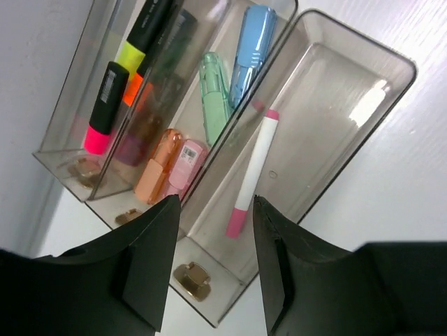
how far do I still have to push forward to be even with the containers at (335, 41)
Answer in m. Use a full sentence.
In the gripper's forward direction, the gap from the tips to the containers at (335, 41) measures 0.111 m.
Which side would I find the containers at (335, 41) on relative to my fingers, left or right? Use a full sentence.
The side of the gripper that the containers at (335, 41) is on is the right.
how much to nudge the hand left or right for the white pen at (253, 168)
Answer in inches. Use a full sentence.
Lining my fingers up with the white pen at (253, 168) takes a sideways move of 1.3 in to the right.
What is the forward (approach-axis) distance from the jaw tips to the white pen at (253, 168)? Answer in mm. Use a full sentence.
The fingertips would draw level with the white pen at (253, 168) after a forward move of 79 mm.
